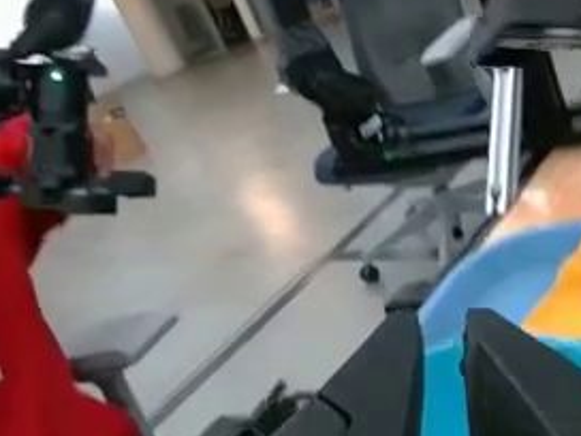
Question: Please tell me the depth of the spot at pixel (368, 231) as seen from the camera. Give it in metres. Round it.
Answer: 2.82 m.

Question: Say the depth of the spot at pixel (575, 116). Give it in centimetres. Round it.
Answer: The spot at pixel (575, 116) sits about 62 cm away.

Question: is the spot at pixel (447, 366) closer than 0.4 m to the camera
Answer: yes

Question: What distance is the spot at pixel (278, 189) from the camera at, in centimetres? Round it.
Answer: I'd say 388 cm.

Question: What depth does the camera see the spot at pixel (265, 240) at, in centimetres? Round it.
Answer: Somewhere near 326 cm.

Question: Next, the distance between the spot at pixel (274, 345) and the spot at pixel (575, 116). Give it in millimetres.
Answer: They're about 1819 mm apart.

